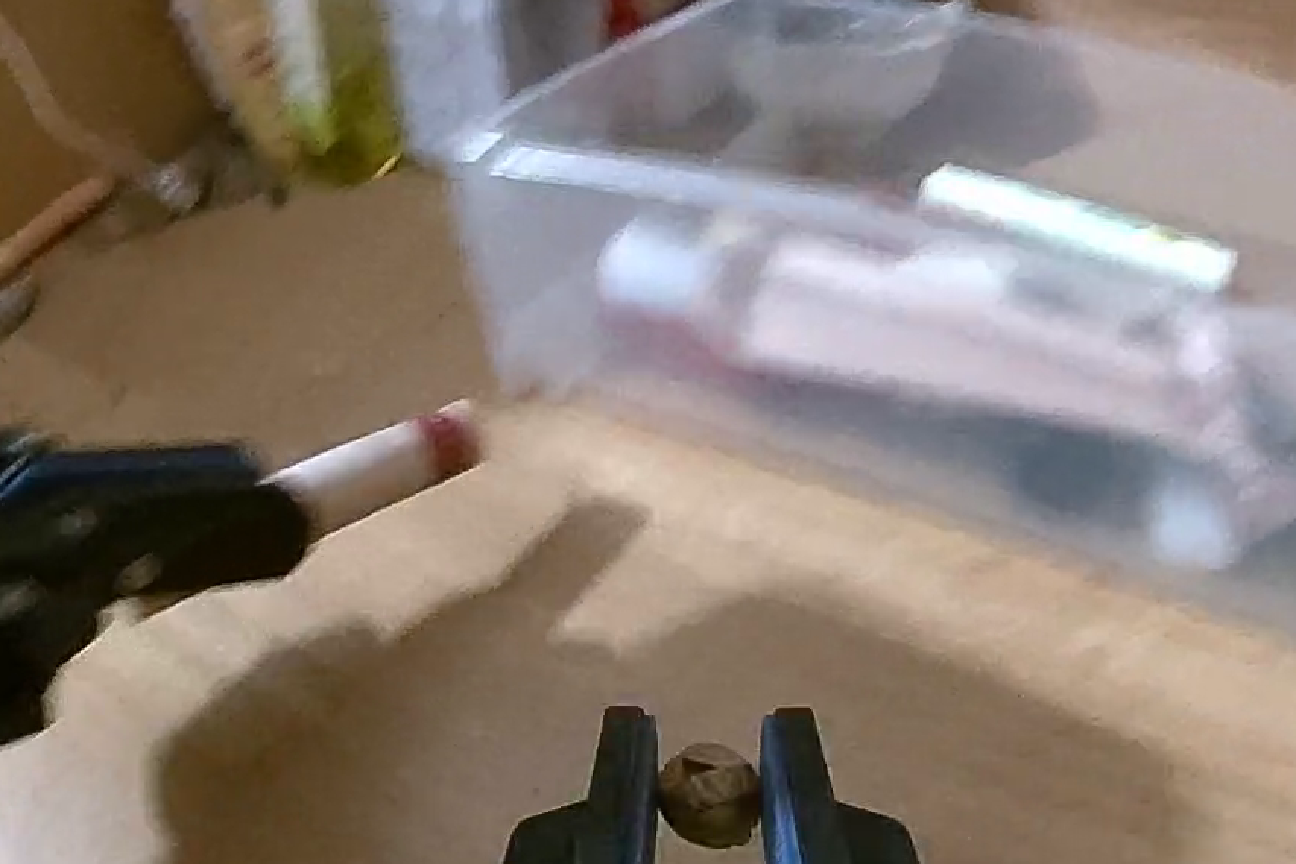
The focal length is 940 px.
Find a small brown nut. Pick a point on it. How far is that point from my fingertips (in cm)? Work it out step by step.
Where the fingertips would meet: pixel (703, 768), depth ≈ 12.9 cm
Small brown nut: pixel (708, 785), depth ≈ 11.2 cm
Ahead = object depth - fingertip depth = 11.2 - 12.9 = -1.7 cm
Right of the fingertips ≈ 0.1 cm
Down from the fingertips ≈ -0.2 cm
Distance = sqrt(ahead^2 + right^2 + down^2) = sqrt((-1.7)^2 + 0.1^2 + (-0.2)^2) = 1.7 cm
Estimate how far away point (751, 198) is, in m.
0.176
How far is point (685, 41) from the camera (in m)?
0.266
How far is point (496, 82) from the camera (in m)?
0.317
